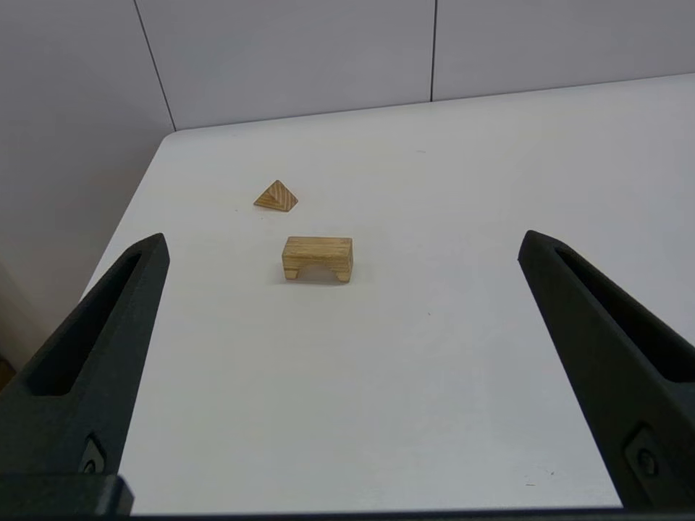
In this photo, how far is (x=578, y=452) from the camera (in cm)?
29.8

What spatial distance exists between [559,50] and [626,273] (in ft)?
1.406

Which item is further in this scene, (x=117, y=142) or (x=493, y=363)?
(x=117, y=142)

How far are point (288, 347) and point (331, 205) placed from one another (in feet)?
0.670

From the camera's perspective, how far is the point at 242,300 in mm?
418

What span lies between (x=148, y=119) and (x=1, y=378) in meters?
0.882

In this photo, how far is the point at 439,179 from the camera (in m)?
0.553

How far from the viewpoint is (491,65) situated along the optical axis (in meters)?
0.705

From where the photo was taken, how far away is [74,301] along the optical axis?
947mm

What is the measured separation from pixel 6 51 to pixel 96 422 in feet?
2.553

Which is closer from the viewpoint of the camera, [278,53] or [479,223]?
[479,223]

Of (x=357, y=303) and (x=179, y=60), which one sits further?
(x=179, y=60)

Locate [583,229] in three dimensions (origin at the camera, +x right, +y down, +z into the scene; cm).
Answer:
(22.8, -3.0, 46.7)

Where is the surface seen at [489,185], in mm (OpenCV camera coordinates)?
(158, -84, 538)

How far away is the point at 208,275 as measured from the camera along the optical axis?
1.469 ft

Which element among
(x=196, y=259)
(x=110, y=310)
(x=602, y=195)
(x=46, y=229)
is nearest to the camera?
(x=110, y=310)

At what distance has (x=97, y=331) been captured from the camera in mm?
89

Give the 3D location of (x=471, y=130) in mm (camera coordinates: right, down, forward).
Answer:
(166, -175, 642)

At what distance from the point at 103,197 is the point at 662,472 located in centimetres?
87.3

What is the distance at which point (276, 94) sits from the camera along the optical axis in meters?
0.704

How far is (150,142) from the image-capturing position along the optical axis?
0.734 metres

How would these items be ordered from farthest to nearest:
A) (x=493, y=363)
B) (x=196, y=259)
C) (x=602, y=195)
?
(x=602, y=195) > (x=196, y=259) > (x=493, y=363)

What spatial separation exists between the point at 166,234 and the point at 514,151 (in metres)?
0.428
